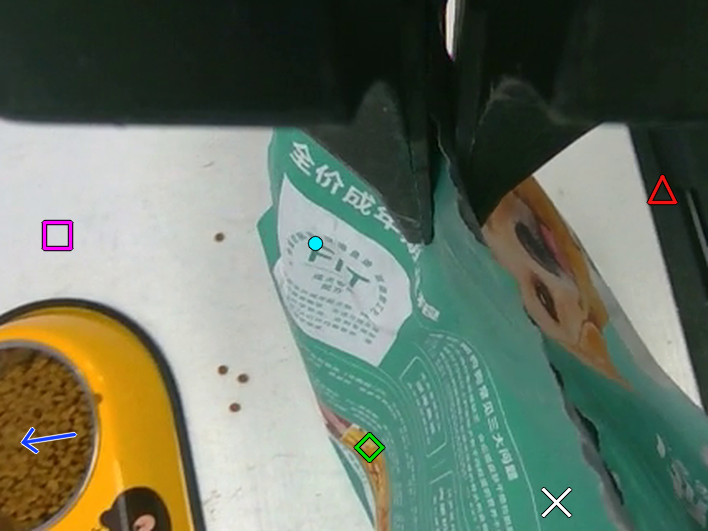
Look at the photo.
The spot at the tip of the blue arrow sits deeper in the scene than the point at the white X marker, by 12.3 in.
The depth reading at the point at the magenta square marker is 21.6 in.
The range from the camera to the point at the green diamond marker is 11.3 in.
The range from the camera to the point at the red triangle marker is 17.5 in.
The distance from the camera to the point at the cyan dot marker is 7.8 in.
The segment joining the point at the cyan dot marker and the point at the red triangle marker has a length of 13.4 in.
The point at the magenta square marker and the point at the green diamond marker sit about 14.6 in from each other.
